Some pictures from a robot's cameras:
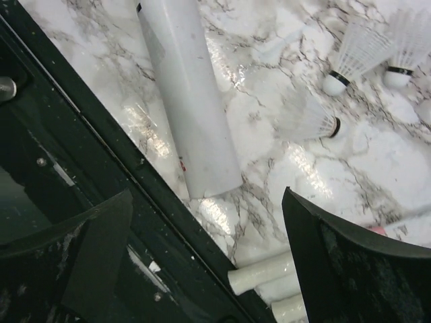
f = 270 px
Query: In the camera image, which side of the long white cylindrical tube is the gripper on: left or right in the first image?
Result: left
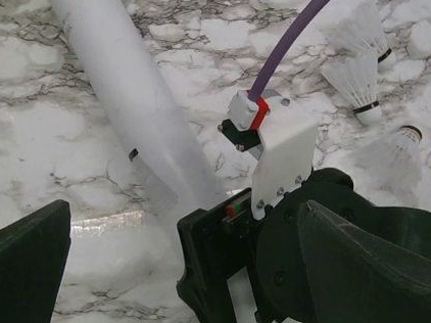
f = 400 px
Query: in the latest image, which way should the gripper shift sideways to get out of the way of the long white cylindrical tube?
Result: right
